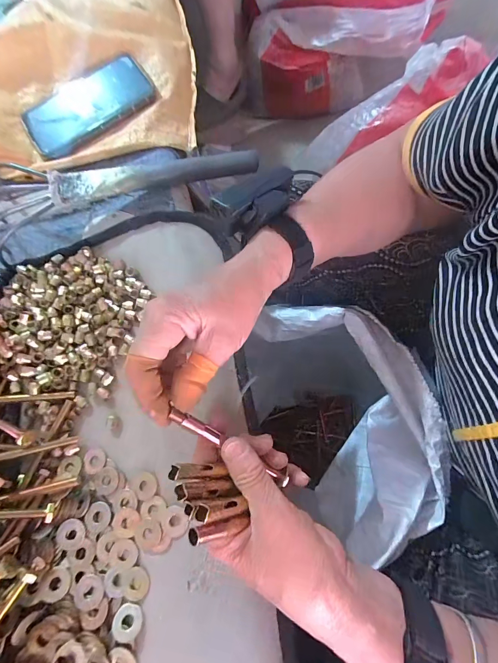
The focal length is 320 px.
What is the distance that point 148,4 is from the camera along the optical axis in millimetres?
412

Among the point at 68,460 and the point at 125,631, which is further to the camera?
the point at 68,460

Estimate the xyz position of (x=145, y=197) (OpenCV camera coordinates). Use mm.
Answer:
(-116, -150, 360)

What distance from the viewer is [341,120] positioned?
0.67 meters

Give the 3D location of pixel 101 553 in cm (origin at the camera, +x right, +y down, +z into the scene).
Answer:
(-11.6, 17.6, 25.5)

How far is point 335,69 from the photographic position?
0.84 metres

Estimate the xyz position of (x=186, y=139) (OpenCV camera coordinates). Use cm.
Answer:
(-7.7, -23.7, 39.6)

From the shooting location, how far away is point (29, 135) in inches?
15.64

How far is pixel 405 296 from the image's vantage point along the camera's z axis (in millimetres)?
363

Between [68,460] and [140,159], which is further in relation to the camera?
[140,159]

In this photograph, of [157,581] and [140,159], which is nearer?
[157,581]

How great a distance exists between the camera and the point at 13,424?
0.939ft

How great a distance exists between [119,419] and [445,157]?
34.4 cm

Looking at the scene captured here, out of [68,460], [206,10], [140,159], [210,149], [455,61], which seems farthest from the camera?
[210,149]

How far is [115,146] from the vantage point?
377 mm

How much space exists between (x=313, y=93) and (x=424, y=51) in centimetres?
41.8

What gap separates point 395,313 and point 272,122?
3.023 feet

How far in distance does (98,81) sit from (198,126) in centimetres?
55.1

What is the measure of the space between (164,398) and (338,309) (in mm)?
235

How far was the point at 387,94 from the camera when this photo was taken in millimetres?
599

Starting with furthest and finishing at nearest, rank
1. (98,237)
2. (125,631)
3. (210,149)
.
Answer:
(210,149), (98,237), (125,631)

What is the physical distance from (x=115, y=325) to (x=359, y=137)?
2.005ft

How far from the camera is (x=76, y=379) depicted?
30.6cm
